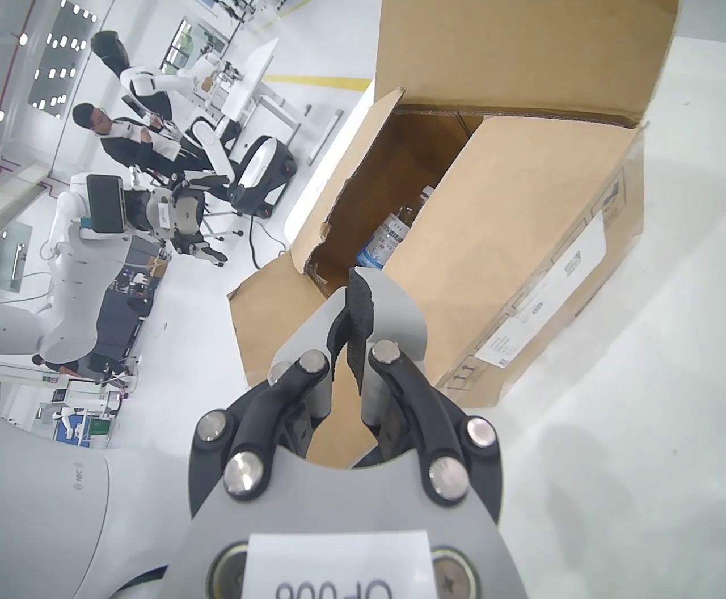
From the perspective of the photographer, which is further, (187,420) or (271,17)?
(271,17)

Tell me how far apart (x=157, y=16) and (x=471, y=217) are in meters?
7.138

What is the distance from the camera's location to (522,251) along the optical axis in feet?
0.572

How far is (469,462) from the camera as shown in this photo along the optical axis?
0.205 feet

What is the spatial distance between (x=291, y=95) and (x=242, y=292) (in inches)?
125.26

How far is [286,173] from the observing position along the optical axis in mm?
2206

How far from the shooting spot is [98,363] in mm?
3776

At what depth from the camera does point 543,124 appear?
0.607 feet

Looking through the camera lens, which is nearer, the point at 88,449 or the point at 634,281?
the point at 634,281

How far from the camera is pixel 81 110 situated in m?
1.631

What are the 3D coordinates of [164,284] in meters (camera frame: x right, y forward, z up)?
(-2.990, 4.256, 0.080)

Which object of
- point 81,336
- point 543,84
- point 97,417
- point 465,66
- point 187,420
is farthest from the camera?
point 97,417

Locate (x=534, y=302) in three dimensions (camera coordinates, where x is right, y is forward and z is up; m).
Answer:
(0.133, 0.193, -0.010)

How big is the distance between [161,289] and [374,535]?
517.5 cm

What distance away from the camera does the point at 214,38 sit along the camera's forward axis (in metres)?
4.621

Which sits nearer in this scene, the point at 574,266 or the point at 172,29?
the point at 574,266

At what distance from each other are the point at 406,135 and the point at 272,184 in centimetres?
205.5

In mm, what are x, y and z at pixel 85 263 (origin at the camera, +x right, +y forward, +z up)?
(-447, 434, 44)

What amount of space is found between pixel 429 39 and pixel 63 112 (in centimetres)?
706.7

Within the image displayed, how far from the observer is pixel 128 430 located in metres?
3.402

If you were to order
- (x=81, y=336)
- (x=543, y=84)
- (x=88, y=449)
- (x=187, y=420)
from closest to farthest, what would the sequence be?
1. (x=543, y=84)
2. (x=88, y=449)
3. (x=81, y=336)
4. (x=187, y=420)

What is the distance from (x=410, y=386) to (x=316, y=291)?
0.856ft

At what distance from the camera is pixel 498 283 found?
7.09 inches
